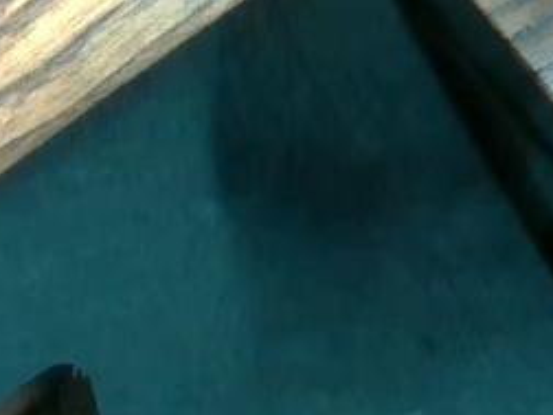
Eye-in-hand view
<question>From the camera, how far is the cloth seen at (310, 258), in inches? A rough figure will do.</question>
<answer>approximately 6 inches</answer>
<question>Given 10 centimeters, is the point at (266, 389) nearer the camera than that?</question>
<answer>no</answer>
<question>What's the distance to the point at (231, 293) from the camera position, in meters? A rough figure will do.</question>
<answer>approximately 0.16 meters</answer>
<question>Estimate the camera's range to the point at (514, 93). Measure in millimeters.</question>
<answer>approximately 115 millimeters</answer>
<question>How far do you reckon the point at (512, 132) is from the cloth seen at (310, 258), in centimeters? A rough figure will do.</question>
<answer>approximately 5 centimeters</answer>
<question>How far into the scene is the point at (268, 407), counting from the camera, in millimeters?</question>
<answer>approximately 177 millimeters</answer>
